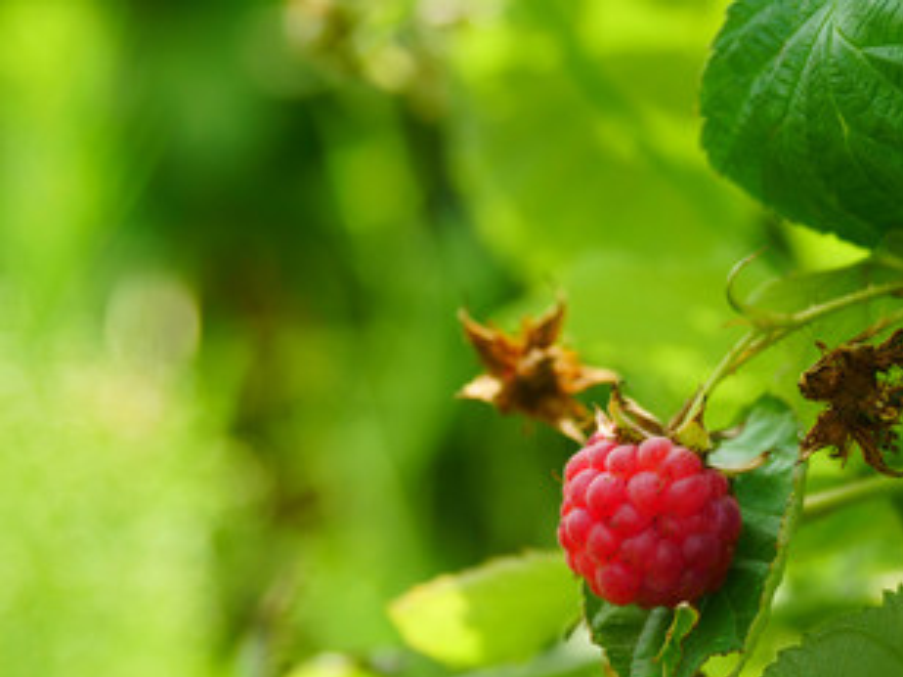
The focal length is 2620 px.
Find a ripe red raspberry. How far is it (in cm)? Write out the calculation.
Position in the image: (646, 523)
Endpoints: (567, 476), (728, 567)
Apparent size = sqrt((728 - 567)**2 + (567 - 476)**2) = 185 px
Actual size ~ 2.0 cm
Depth = focal length * actual size / apparent size = 2620 * 2.0 / 185 = 28.3 cm
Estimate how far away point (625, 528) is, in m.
0.272
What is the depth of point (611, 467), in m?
0.285
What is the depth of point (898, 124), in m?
0.284
